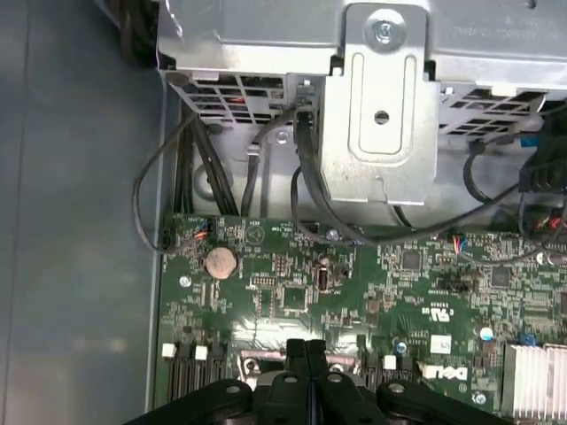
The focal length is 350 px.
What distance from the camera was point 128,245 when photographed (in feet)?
0.615

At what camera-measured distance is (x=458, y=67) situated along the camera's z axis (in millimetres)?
148

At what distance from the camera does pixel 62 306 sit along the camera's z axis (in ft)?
0.427

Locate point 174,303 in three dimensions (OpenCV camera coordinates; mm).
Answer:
(-70, 57, 231)

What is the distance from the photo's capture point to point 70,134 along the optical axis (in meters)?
0.128

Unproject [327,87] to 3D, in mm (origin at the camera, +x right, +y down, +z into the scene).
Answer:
(19, -54, 148)

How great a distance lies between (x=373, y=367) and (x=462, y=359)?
2.38 inches

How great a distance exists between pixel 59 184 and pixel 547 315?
28.0cm

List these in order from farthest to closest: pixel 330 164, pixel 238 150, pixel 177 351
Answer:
pixel 238 150
pixel 177 351
pixel 330 164

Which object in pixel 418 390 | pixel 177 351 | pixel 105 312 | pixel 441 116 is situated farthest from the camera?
pixel 177 351

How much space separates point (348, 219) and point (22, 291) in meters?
0.183

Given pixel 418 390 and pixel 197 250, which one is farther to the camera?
pixel 197 250

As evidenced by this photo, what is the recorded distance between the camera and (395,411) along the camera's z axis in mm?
99

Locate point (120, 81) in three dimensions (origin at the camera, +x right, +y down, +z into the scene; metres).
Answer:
(-0.077, -0.065, 0.167)

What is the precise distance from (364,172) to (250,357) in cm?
14.8

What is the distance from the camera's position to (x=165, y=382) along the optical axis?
228 mm

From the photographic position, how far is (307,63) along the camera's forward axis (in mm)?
149

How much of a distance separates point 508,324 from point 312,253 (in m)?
0.135

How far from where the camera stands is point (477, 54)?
0.482ft

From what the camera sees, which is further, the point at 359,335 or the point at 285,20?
the point at 359,335

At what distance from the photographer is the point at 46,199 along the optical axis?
0.379ft

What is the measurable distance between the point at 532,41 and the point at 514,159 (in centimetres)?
11.4

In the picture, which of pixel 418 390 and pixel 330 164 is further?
pixel 330 164
